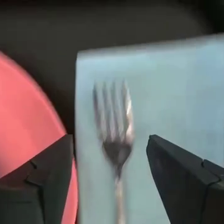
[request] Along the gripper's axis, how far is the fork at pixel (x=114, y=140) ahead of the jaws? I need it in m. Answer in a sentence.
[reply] The approach-axis offset between the TCP and the fork at pixel (x=114, y=140) is 0.054 m.
